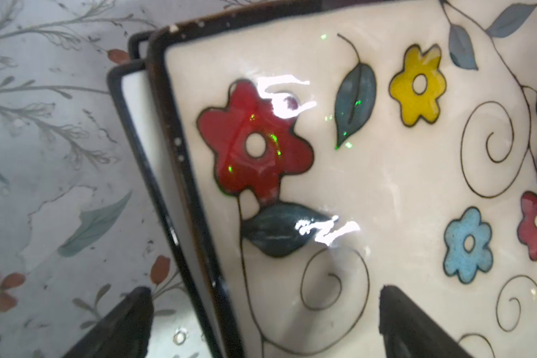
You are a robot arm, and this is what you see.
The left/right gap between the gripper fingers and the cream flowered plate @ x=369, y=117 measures 4.3 centimetres to the right.
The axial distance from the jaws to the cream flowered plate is 4.4 centimetres.
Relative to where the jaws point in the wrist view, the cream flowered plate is 4.6 centimetres up.
